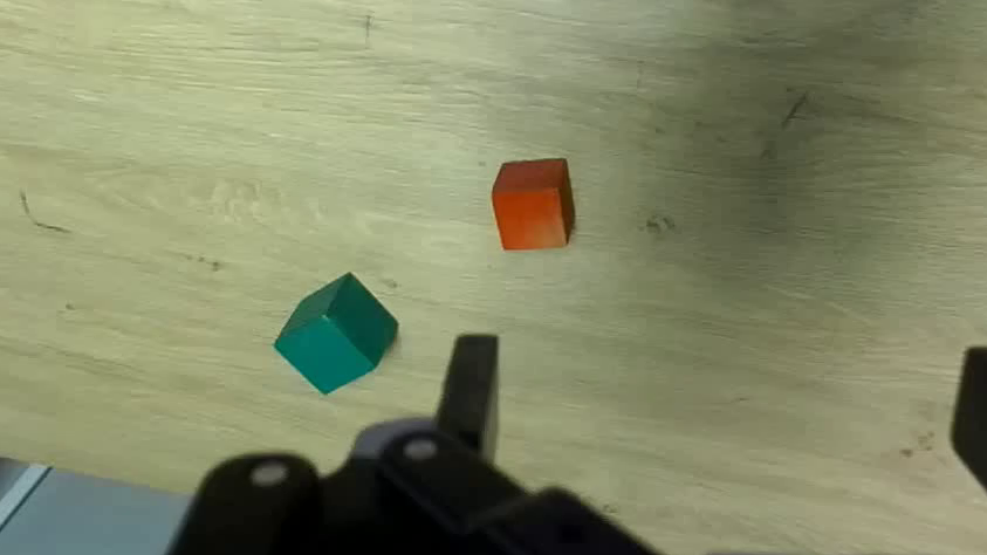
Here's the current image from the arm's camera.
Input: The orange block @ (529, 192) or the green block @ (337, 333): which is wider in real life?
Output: green block
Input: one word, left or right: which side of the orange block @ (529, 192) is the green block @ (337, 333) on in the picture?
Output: left
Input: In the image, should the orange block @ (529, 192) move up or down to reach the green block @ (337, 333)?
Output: down
